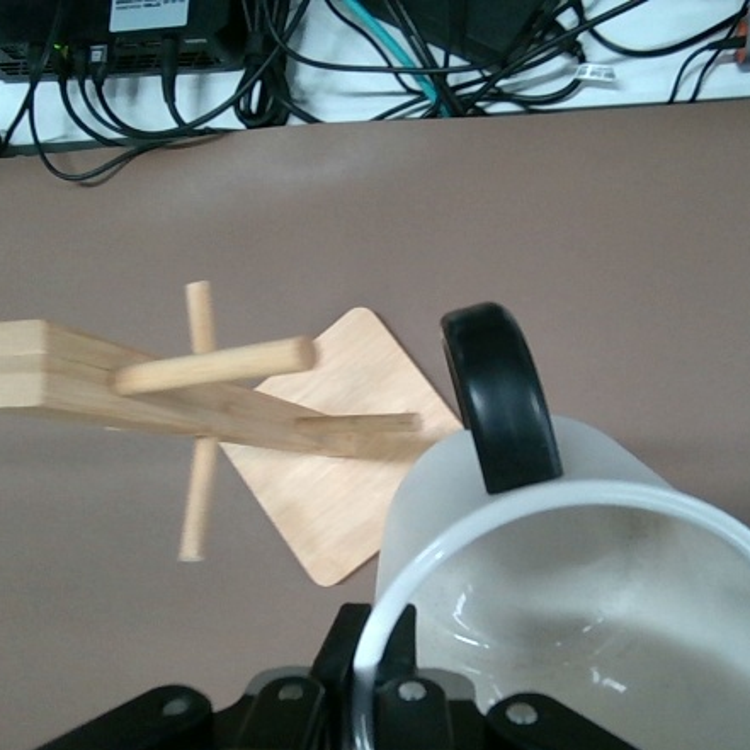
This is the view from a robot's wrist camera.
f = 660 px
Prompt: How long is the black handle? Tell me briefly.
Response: around 38 mm

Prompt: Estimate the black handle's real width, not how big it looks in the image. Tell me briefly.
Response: Just about 16 mm.

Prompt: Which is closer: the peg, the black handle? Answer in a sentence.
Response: I'd say the black handle.

